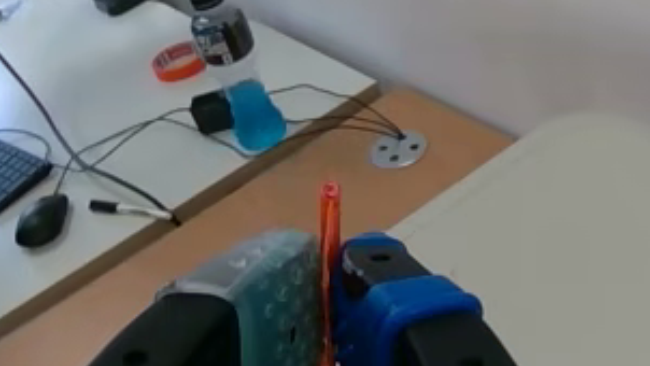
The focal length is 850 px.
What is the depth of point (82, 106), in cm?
134.1
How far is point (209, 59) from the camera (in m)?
1.049
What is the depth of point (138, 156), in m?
1.190
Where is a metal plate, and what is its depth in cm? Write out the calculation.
Location: (390, 153)
Opposite edges: (370, 155), (425, 146)
Size in the image = sqrt((425 - 370)**2 + (155 - 146)**2) = 56 px
Real size ~ 7.2 cm
Distance from the camera = focal length * real size / size in the image = 850 * 7.2 / 56 = 109.3 cm
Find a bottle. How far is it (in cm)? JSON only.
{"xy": [222, 35], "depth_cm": 103.1}
